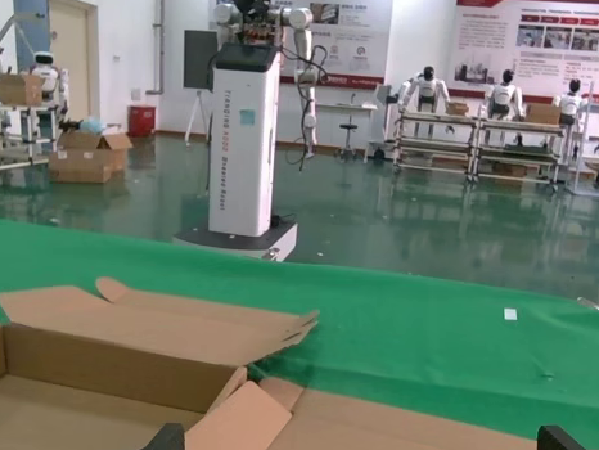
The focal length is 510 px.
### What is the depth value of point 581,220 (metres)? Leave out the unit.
4.471

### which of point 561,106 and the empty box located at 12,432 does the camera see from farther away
point 561,106

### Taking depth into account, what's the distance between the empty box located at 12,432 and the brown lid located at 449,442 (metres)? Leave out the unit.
0.359

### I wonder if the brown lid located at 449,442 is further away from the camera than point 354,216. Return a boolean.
false

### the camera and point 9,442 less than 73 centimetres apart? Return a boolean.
true

